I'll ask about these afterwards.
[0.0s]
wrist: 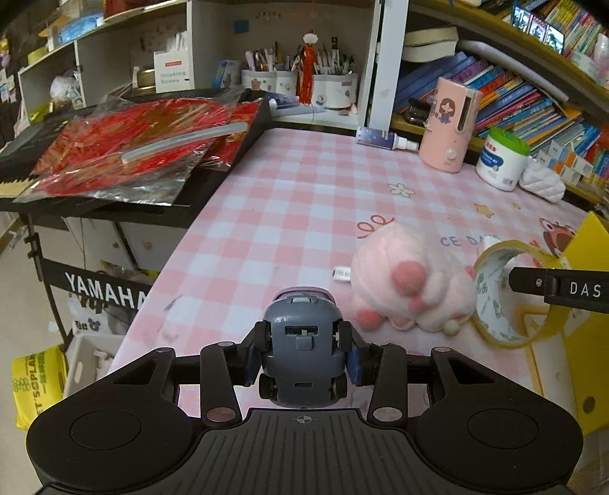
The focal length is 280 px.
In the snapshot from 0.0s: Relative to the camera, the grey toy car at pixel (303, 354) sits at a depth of 12.0 centimetres.
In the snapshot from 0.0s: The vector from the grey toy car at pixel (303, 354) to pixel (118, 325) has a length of 105.2 centimetres.
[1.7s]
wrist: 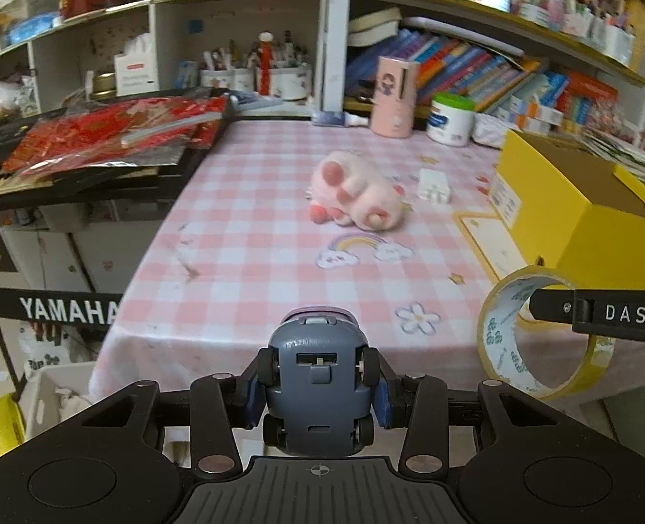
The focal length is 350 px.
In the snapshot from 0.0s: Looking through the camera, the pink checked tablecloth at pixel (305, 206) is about 34.4 centimetres away.
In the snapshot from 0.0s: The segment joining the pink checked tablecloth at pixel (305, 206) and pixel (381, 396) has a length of 29.5 centimetres.
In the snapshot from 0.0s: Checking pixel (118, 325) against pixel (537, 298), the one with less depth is pixel (537, 298).
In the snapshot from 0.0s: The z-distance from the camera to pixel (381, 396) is 6.8 centimetres.
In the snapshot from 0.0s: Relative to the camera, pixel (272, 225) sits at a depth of 31.4 centimetres.
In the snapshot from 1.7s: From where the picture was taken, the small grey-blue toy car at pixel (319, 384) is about 11.6 centimetres away.
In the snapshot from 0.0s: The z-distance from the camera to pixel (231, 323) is 22.4 centimetres.
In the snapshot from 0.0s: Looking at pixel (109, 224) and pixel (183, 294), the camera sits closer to pixel (183, 294).
